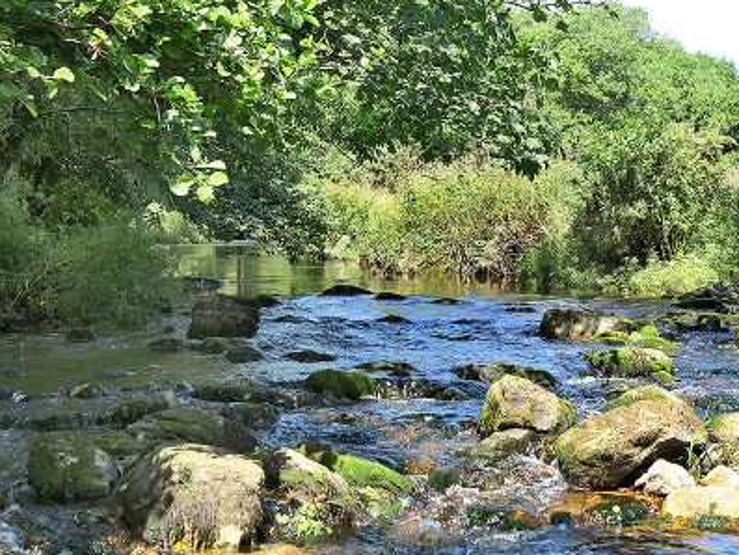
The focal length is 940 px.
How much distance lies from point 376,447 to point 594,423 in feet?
7.55

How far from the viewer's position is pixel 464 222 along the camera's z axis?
34.2 metres

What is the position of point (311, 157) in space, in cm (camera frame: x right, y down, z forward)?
(-256, -537, 4262)

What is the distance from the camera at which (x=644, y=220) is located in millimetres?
27276

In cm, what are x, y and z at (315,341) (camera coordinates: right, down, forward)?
(-104, 124, 1830)

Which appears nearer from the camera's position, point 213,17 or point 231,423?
point 213,17

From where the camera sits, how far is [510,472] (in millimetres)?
8762

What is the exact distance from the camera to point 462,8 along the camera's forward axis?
8602 millimetres

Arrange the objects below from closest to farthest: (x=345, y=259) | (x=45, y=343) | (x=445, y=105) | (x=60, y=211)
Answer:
(x=445, y=105), (x=45, y=343), (x=60, y=211), (x=345, y=259)

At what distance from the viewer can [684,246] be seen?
27.0 metres

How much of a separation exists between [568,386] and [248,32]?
902cm

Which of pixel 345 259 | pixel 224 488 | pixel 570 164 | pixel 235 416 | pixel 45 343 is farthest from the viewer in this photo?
pixel 345 259

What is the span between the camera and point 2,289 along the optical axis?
1690 centimetres

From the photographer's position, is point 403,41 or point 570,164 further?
point 570,164

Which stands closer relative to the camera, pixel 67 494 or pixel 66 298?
pixel 67 494

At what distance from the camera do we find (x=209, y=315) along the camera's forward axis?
1892cm

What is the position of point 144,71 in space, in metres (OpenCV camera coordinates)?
(-1.07, -0.98, 4.63)

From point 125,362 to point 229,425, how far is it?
6.30 meters

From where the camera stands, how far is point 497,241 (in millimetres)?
33274

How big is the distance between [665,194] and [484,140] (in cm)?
1938

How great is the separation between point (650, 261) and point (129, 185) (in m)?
15.0

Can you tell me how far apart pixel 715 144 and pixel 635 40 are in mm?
41978

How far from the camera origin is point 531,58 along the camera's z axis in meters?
9.21
